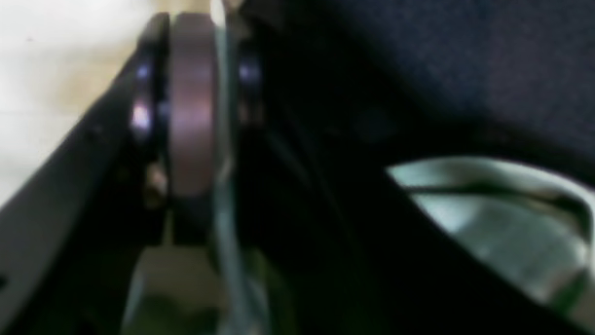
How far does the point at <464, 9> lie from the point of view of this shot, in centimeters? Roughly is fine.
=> That's 11 centimeters.
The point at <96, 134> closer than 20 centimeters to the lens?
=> Yes.
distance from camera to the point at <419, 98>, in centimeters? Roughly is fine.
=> The point at <419, 98> sits about 11 centimeters away.
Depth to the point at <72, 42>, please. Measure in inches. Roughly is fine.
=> Roughly 4 inches.
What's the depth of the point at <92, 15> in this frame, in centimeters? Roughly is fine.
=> I'd estimate 11 centimeters.
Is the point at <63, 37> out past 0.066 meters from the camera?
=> Yes.
